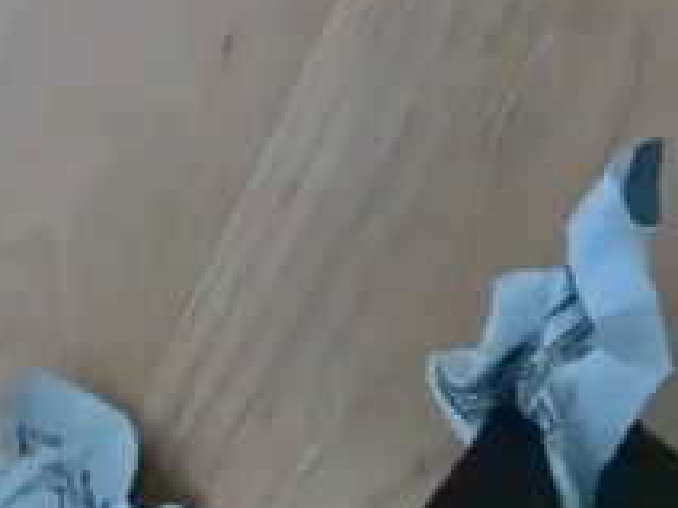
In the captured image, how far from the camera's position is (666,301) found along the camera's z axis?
4.30 inches

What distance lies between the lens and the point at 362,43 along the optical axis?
110 mm

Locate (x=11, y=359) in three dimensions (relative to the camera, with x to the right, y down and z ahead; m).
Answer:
(-0.037, 0.012, 0.122)

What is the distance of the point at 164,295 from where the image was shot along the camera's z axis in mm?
118

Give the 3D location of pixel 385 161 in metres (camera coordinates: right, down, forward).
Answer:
(0.005, -0.010, 0.112)

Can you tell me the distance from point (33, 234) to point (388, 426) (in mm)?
45

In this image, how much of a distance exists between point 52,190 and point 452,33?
0.047 m

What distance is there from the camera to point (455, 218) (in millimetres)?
111

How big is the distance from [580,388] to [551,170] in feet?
0.077

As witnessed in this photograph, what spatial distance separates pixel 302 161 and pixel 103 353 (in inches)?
1.25

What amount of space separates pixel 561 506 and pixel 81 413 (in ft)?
0.189

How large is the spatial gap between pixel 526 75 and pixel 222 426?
5.2 centimetres

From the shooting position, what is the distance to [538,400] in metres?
0.102

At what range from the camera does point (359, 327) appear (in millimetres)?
115

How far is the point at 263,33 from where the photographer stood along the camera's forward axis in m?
0.111

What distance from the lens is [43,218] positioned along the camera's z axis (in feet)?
0.390

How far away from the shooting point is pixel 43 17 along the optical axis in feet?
0.376

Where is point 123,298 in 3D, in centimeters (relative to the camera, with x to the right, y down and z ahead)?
(-2.4, 0.5, 11.9)
